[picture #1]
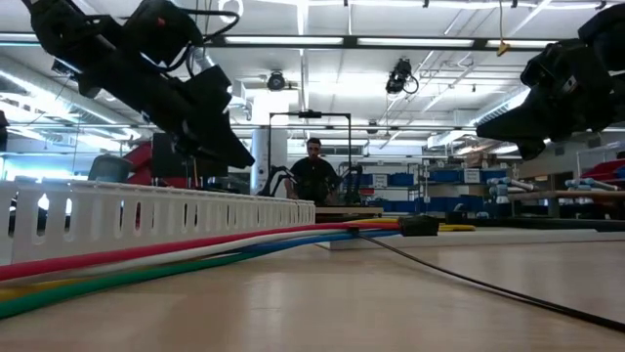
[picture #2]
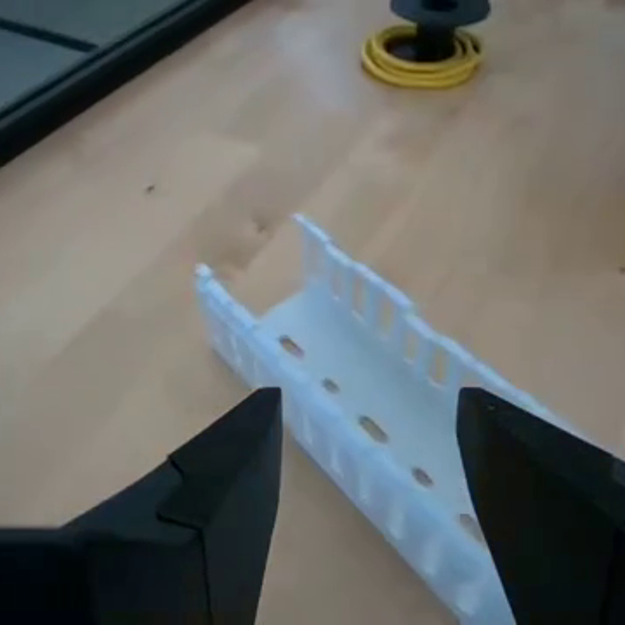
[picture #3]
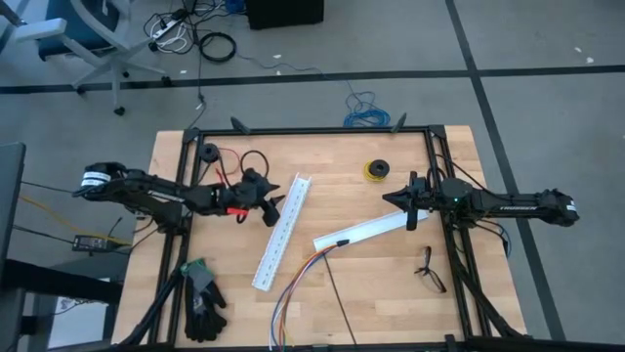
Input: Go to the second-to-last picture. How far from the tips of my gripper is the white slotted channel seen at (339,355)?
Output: 5.0 inches away.
